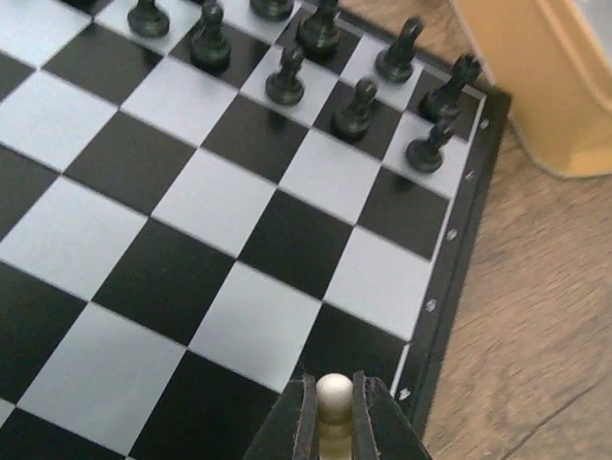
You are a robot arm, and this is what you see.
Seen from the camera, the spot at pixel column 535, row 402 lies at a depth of seventeen centimetres.
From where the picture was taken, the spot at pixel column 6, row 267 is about fourteen centimetres away.
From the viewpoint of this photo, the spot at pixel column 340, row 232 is seventeen centimetres away.
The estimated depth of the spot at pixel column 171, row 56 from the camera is nineteen centimetres.
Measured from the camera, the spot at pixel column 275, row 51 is twenty centimetres away.
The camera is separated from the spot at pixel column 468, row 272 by nineteen centimetres.
